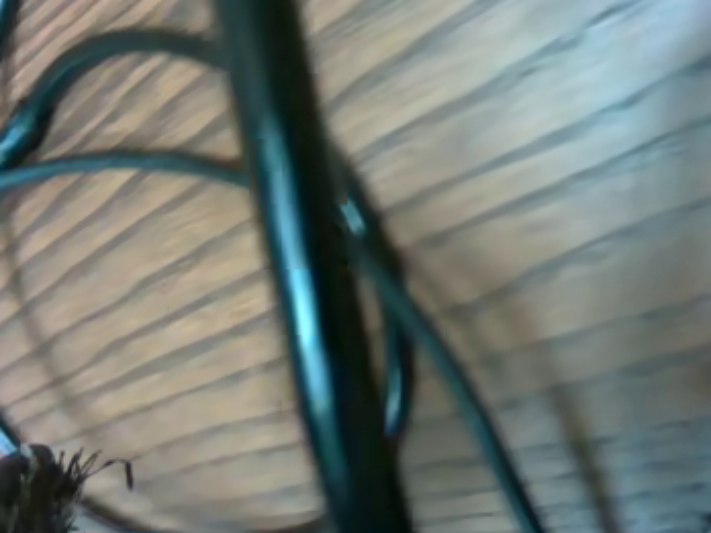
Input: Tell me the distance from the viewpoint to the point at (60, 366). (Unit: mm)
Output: 185 millimeters
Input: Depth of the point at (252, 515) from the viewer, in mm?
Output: 158 millimeters
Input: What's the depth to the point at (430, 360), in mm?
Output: 119 millimeters
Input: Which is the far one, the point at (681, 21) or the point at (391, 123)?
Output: The point at (391, 123)
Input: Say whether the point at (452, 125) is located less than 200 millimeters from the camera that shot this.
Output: Yes
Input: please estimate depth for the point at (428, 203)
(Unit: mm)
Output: 111 millimeters
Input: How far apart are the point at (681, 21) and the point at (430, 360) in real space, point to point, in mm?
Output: 67 millimeters
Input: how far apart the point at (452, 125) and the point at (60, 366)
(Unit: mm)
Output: 133 millimeters
